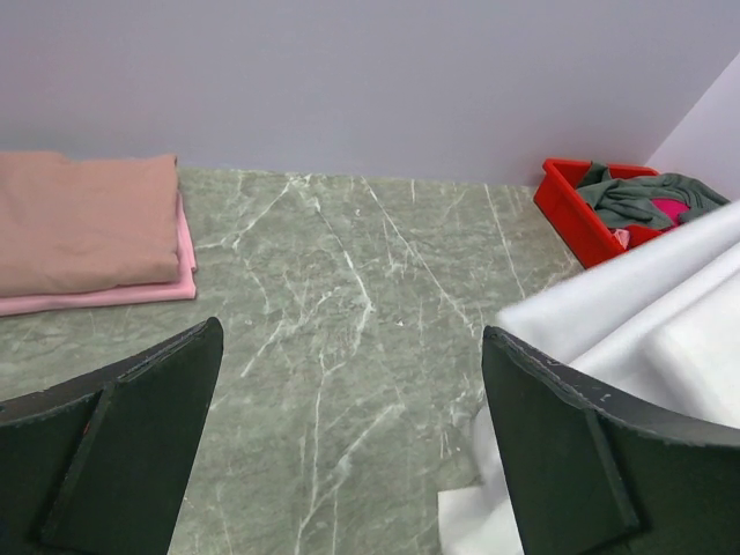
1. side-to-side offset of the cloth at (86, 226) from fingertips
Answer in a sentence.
It's 28.6 cm left.
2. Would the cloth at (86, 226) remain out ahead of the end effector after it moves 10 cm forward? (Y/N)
Y.
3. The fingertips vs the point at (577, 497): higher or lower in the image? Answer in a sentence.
In the image, the fingertips appear higher than the point at (577, 497).
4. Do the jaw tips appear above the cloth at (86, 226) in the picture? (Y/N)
N.
